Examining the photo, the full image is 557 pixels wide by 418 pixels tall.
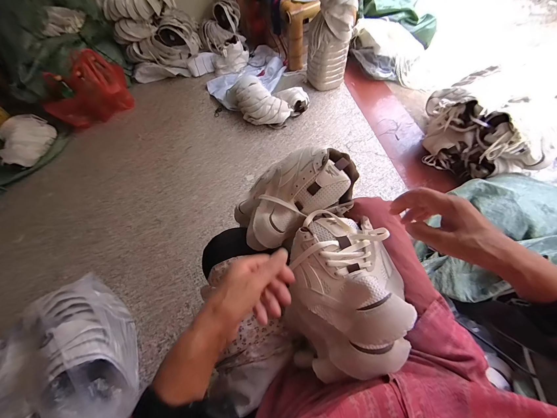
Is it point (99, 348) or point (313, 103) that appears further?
point (313, 103)

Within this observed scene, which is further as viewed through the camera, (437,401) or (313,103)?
(313,103)

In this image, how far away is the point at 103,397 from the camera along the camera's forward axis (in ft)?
1.949

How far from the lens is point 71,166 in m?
1.119

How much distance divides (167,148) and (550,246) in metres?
1.448

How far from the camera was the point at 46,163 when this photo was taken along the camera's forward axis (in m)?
1.131

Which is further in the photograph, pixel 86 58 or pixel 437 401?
pixel 86 58

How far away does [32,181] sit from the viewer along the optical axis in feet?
3.610

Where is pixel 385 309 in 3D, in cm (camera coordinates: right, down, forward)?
(11.6, 10.8, 26.4)

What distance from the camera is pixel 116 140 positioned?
1219 mm

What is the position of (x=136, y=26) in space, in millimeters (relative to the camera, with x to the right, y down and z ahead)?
(-819, -1049, 1406)

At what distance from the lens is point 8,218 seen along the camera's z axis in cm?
100.7

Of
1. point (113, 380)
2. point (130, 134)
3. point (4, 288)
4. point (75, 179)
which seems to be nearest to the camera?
point (113, 380)

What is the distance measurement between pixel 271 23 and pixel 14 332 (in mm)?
1758

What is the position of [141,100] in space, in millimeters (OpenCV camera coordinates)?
(-806, -635, 1435)

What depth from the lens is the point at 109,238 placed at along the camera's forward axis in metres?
0.946

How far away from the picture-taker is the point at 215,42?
5.190 feet

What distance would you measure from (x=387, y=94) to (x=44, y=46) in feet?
5.930

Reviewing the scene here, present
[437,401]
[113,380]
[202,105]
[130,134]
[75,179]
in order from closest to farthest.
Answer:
1. [437,401]
2. [113,380]
3. [75,179]
4. [130,134]
5. [202,105]

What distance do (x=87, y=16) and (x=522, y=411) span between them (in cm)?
208.2

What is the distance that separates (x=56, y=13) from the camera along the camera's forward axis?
4.054 feet

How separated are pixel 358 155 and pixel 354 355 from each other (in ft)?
3.085

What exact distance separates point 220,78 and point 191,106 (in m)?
0.248
